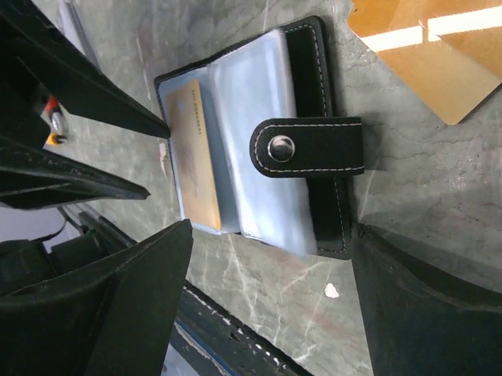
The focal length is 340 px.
Query: does the card holder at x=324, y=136 fall within 4 inches of gripper tips
(Y/N)
Result: Y
Query: Would moving the gripper 1 inch in its pointing direction leave it still before the orange-tan card marked VIP at x=190, y=145? (Y/N)
Result: Y
Query: How far to the side of the end effector does the orange-tan card marked VIP at x=190, y=145 lie in inches?
Result: left 2.0 inches
